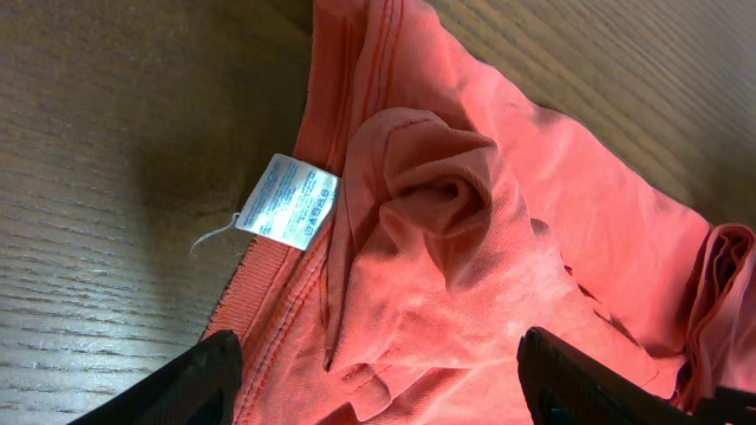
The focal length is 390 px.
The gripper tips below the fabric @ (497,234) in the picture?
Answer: Yes
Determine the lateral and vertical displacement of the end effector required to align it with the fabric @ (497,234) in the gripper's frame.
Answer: Right 4.2 cm; up 0.6 cm
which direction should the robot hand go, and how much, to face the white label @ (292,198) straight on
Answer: Left 3.3 cm; up 1.4 cm
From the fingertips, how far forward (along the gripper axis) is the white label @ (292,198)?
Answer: Roughly 6.1 cm
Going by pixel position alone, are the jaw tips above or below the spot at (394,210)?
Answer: Below
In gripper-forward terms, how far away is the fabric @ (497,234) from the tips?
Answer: Roughly 4.8 cm
